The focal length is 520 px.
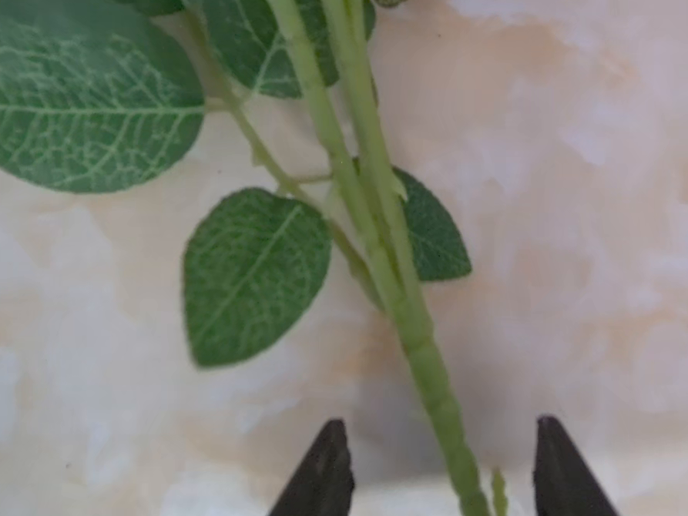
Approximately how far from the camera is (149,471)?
11.4cm

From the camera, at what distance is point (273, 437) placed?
112 millimetres

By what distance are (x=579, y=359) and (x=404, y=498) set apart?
0.044m

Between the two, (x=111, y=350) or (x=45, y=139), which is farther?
(x=111, y=350)

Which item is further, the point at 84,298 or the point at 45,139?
the point at 84,298

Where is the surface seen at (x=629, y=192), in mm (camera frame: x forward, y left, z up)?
(98, -59, 12)

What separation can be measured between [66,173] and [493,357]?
81mm

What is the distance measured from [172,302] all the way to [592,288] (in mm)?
83

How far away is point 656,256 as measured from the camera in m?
0.100

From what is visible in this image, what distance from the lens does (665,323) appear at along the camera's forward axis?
10.2cm

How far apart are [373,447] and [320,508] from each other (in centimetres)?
2.8

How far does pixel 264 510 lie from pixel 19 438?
46mm

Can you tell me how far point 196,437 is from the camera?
11.3 cm

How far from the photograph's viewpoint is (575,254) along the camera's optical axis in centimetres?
10.1

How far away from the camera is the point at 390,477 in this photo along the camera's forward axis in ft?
0.364

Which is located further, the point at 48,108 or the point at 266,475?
the point at 266,475

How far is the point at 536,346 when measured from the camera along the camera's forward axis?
10.4cm

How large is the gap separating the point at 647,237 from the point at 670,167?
0.015m

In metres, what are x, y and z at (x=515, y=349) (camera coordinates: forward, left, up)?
(0.105, -0.035, -0.017)

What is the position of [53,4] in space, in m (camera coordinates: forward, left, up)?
(0.081, 0.042, 0.036)

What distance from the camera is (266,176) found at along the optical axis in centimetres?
10.2
